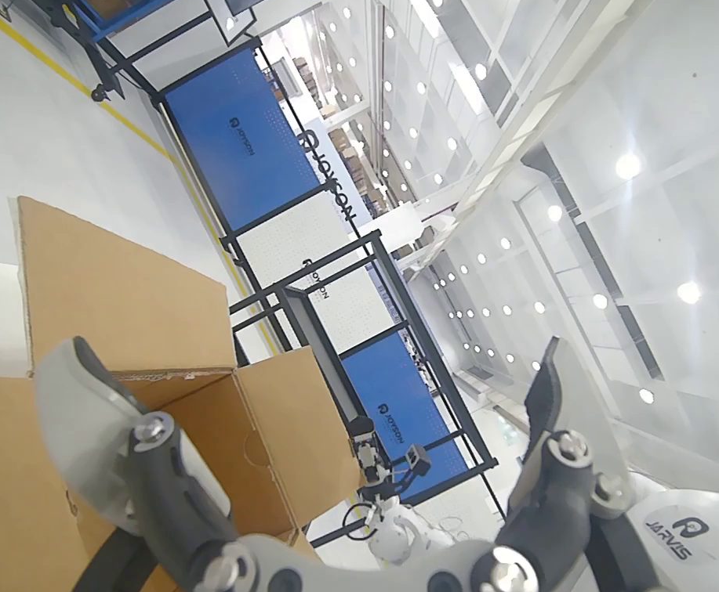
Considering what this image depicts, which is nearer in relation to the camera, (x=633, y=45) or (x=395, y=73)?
(x=633, y=45)

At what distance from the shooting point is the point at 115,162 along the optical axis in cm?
222.6

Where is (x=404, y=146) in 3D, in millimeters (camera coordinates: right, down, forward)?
(803, -2686, 6902)

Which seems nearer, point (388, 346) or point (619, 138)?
point (388, 346)

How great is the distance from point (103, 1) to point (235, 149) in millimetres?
1282

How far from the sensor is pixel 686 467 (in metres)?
5.027

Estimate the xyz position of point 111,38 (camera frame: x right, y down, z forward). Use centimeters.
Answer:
(-183.2, -190.8, 279.6)

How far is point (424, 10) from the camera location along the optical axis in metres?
5.234

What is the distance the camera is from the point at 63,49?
2248 millimetres

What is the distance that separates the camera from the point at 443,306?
7.315 m

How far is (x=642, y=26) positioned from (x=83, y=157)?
5650mm

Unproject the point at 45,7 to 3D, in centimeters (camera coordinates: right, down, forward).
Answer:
(-172.7, -159.4, 201.4)

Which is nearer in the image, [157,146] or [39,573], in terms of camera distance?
[39,573]

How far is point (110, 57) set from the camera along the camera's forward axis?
2796 millimetres

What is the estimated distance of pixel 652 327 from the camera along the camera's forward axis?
5276 millimetres

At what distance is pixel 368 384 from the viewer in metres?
3.257

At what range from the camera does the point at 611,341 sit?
5944 millimetres

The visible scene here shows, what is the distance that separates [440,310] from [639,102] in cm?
428.7

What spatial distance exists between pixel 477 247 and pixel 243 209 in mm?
5099

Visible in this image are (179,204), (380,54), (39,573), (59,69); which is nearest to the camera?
(39,573)

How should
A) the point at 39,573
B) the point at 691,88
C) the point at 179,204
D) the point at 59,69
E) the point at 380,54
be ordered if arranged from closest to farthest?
the point at 39,573 < the point at 59,69 < the point at 179,204 < the point at 691,88 < the point at 380,54

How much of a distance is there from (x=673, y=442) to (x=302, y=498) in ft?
24.716

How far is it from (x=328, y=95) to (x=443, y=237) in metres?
3.121
